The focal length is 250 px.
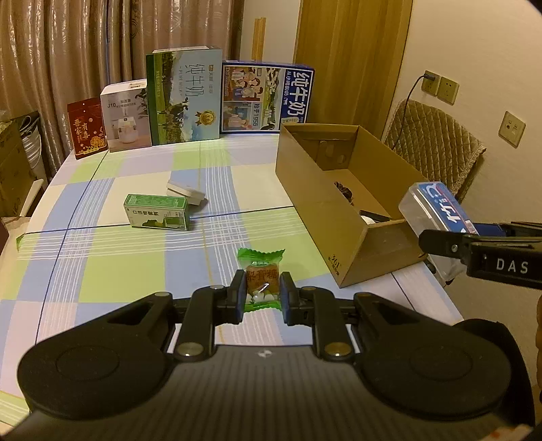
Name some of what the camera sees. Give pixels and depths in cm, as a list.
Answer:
- blue milk carton [268,98]: 70.7 cm
- flat white case [186,192]: 43.6 cm
- tall green milk carton [185,97]: 60.3 cm
- small green carton [158,212]: 40.5 cm
- small green-wrapped candy [262,276]: 14.7 cm
- desk [136,271]: 35.5 cm

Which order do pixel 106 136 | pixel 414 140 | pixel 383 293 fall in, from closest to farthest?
pixel 383 293
pixel 106 136
pixel 414 140

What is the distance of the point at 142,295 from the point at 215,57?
574mm

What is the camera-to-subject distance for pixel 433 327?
60 mm

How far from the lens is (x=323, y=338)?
66 millimetres

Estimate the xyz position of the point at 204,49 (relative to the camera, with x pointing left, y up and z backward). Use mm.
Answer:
(152, 422, -535)

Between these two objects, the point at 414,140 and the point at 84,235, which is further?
the point at 414,140

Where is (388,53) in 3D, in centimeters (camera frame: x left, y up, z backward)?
(-50.1, 65.0, -78.1)

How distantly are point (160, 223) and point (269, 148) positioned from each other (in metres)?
0.40

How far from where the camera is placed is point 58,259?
34.1 centimetres

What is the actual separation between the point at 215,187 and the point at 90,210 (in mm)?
281

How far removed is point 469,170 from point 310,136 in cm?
55.2

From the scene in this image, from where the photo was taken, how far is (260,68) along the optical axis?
64.0 cm

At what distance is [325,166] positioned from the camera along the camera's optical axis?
2.041 feet

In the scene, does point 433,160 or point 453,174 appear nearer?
point 453,174

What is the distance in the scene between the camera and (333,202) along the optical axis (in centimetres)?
35.5

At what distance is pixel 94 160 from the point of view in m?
0.59

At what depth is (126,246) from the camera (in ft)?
1.28
